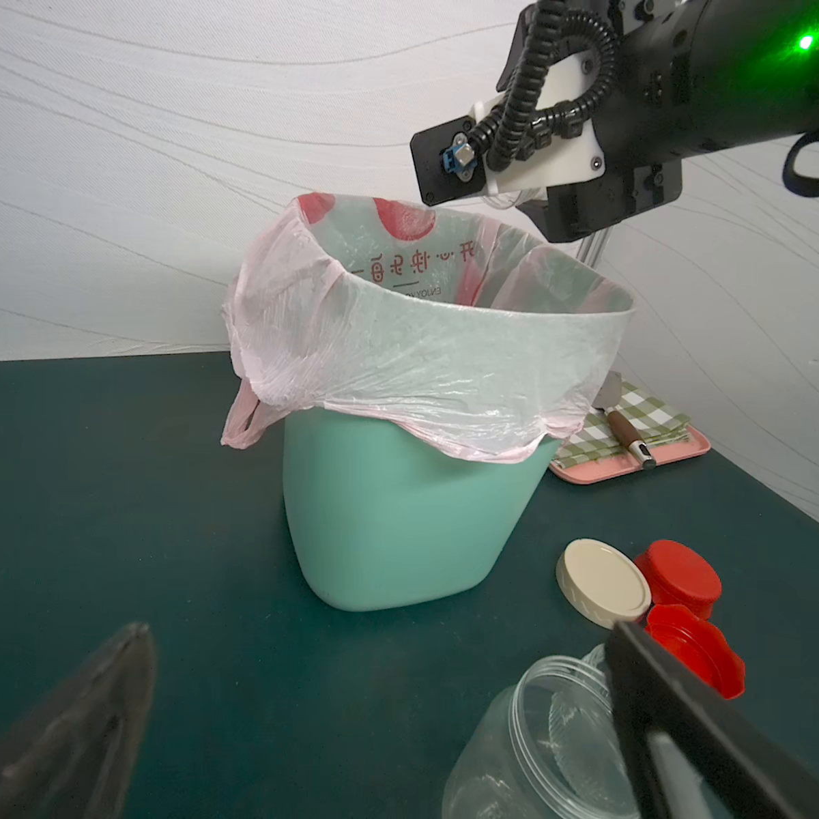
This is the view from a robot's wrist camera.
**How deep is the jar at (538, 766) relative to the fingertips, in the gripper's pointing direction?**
It's 48 millimeters.

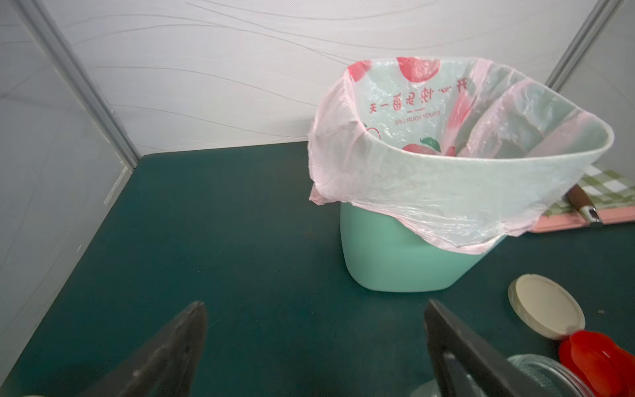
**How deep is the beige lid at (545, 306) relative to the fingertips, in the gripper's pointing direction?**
It's 149 millimeters.

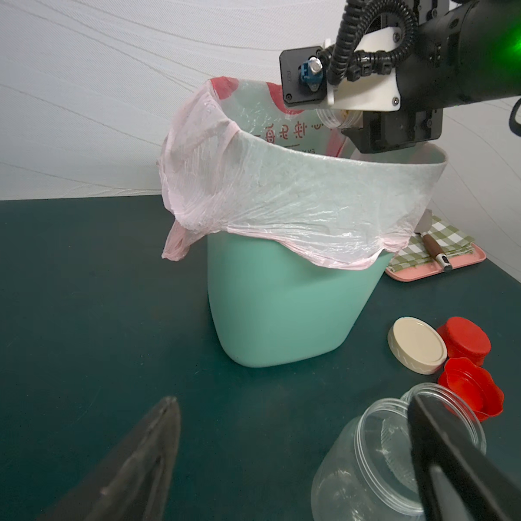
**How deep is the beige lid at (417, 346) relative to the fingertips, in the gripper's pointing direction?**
It's 248 millimeters.

